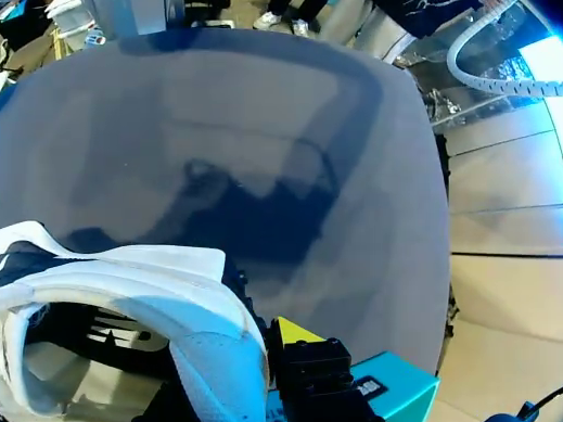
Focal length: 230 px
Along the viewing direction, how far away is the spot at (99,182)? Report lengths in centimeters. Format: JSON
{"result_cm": 24.0}
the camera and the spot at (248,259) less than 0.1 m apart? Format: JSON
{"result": false}
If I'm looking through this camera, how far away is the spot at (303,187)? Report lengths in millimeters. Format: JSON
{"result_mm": 333}
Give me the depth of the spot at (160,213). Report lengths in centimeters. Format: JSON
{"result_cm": 26.5}
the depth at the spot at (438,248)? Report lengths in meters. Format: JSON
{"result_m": 0.432}
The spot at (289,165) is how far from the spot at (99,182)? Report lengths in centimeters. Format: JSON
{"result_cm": 27.4}
